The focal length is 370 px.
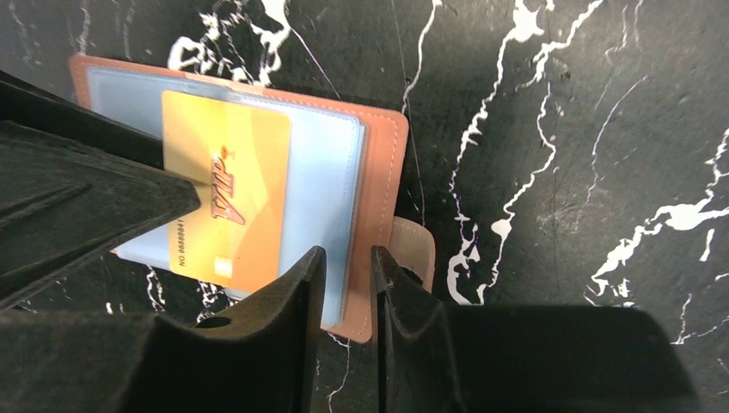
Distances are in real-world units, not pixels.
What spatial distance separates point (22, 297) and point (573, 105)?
18.3 centimetres

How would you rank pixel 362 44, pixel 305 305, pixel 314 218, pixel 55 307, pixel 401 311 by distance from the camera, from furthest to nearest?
pixel 55 307 → pixel 314 218 → pixel 362 44 → pixel 305 305 → pixel 401 311

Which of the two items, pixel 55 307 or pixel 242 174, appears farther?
pixel 55 307

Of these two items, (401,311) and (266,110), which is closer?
(401,311)

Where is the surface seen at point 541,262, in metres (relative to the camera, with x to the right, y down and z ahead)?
(0.067, 0.020, 0.140)

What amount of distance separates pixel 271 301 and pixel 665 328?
0.141 m

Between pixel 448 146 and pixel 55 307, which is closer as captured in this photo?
pixel 448 146

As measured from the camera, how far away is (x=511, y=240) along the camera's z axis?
0.462 ft

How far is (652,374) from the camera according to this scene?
1.20 inches

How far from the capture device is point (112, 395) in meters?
0.030

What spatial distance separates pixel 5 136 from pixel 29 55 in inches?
4.91

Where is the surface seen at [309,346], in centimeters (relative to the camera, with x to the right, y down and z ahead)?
(-1.7, 4.1, 11.3)

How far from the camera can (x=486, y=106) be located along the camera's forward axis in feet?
0.419

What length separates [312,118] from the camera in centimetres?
13.9

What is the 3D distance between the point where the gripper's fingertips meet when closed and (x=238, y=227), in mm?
51

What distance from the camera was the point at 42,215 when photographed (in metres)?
0.113

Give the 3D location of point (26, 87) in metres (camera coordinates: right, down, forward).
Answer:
(-0.120, -0.044, 0.131)

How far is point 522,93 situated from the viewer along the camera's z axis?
0.403 ft

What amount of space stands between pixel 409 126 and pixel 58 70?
0.591 ft

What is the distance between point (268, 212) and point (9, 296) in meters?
0.085

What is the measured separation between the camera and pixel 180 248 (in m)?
0.173

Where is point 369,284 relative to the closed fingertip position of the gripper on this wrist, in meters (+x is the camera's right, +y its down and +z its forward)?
(0.010, 0.014, 0.010)

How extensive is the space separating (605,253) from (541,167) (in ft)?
0.128

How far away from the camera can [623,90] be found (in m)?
0.114

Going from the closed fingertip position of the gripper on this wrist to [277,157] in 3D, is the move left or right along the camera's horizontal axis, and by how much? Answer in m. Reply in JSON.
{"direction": "left", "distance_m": 0.027}

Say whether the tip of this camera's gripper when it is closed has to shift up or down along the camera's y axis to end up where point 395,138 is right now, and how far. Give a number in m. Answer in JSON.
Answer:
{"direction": "up", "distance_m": 0.044}

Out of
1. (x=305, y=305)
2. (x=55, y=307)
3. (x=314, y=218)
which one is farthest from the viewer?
(x=55, y=307)
